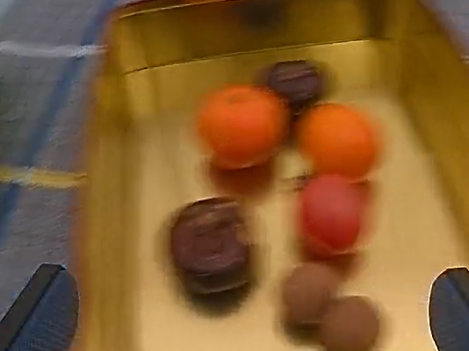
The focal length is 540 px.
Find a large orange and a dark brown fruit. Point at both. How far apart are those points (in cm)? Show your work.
Large orange: pixel (241, 124), depth ~ 24.7 cm
Dark brown fruit: pixel (212, 251), depth ~ 20.6 cm
Offset in the image plane ~ 5.1 cm
Depth offset = 24.7 - 20.6 = 4.1 cm
Distance = sqrt(offset in the image plane**2 + depth offset**2) = sqrt(5.1**2 + 4.1**2) = 6.5 cm
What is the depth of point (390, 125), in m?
0.282
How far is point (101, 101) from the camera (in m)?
0.244
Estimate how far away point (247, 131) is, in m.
0.247
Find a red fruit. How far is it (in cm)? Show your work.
Pixel: (329, 204)
Edges: (329, 256), (334, 174)
Span in the image = sqrt((334 - 329)**2 + (256 - 174)**2) = 82 px
True span ~ 3.4 cm
Distance = focal length * true span / span in the image = 540 * 3.4 / 82 = 22.4 cm
